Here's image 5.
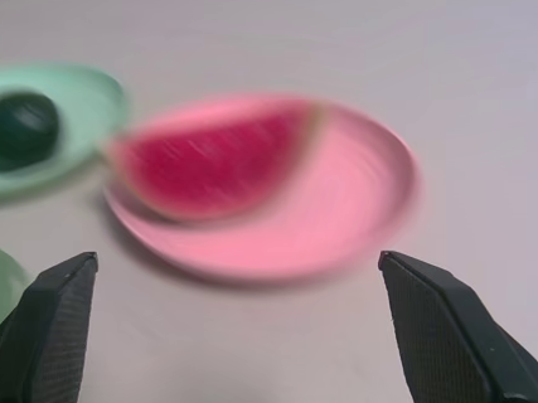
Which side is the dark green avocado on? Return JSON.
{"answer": "left"}

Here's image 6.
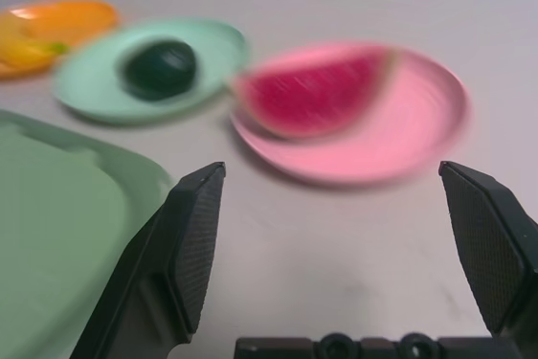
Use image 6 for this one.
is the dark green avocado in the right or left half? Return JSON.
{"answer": "left"}

